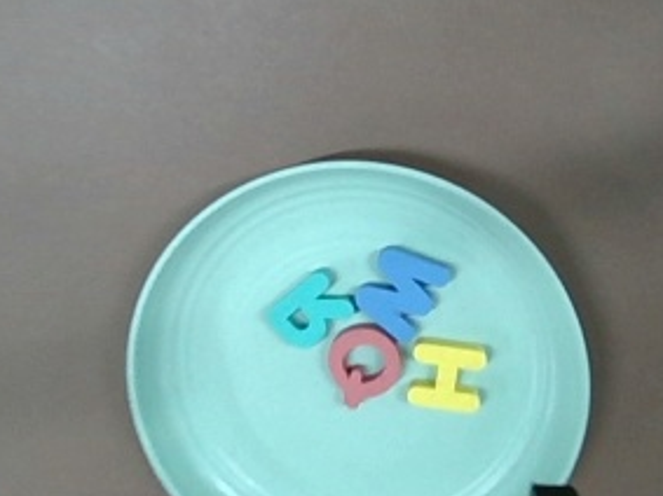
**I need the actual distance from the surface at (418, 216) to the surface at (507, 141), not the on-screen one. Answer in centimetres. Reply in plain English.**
~4.9 cm

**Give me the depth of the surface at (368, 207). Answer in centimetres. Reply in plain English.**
Its depth is about 39.4 cm.

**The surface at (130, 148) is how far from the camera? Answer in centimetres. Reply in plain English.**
It's about 40.5 cm away.

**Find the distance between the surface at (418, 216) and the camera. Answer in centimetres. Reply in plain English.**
39.1 cm.

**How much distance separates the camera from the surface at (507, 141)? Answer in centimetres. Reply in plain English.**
The camera is 38.5 cm from the surface at (507, 141).

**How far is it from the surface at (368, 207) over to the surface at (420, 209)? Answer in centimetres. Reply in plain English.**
I'd say 2.2 cm.

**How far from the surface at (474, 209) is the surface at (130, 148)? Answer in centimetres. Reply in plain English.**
Approximately 15.5 cm.

